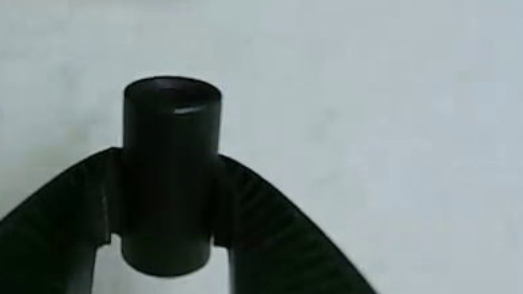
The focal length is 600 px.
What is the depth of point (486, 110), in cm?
21.1
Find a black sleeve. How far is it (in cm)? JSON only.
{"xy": [173, 122], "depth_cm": 11.5}
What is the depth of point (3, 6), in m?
0.258
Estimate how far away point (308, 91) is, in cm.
22.1
